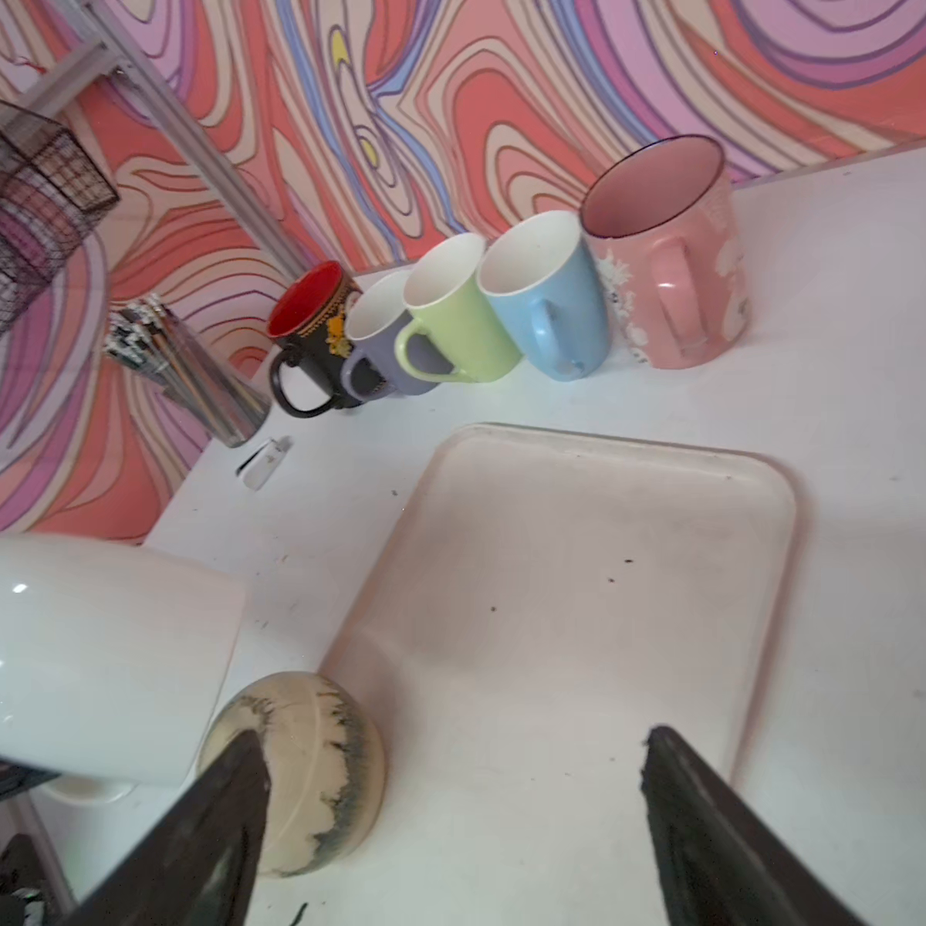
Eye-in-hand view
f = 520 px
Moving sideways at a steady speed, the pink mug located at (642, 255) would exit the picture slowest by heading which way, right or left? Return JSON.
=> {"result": "left"}
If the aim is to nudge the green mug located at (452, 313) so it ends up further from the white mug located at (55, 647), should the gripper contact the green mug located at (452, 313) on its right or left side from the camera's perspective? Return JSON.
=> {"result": "left"}
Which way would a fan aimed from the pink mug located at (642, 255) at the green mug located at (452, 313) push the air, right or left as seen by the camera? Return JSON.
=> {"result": "left"}
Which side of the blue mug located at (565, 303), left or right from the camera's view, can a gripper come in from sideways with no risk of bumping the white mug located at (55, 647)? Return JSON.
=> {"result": "right"}
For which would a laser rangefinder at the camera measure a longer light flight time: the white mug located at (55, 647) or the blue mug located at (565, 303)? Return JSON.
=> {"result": "the blue mug"}
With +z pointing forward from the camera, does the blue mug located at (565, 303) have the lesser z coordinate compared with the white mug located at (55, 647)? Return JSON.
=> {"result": "no"}
